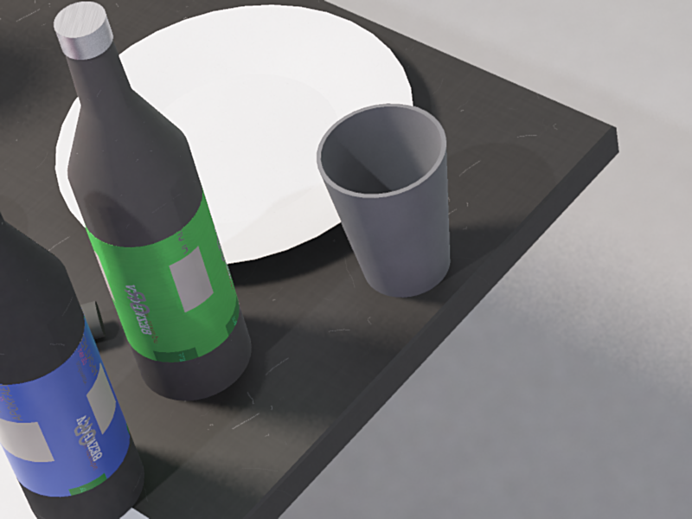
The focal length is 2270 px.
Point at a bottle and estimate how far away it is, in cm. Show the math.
Position in the image: (149, 222)
Opposite edges: (83, 221), (199, 179)
Span in the image = √((199 − 83)² + (221 − 179)²) = 123 px
Real span ≈ 7.5 cm
Depth = focal length × real span / span in the image = 2270 × 7.5 / 123 = 138.4 cm
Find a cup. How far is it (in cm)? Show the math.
Position in the image: (400, 220)
Opposite edges: (362, 108), (438, 282)
Span in the image = √((438 − 362)² + (282 − 108)²) = 190 px
Real span ≈ 12.8 cm
Depth = focal length × real span / span in the image = 2270 × 12.8 / 190 = 152.9 cm
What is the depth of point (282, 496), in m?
1.431
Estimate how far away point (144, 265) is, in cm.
138.2
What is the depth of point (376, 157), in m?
1.499
